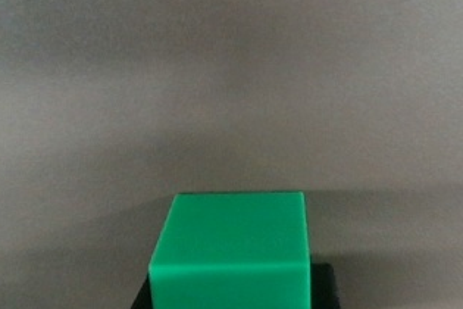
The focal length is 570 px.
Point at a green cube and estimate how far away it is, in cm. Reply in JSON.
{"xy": [231, 262], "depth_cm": 12.3}
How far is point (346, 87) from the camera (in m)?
0.14
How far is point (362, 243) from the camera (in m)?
0.15
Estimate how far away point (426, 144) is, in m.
0.14
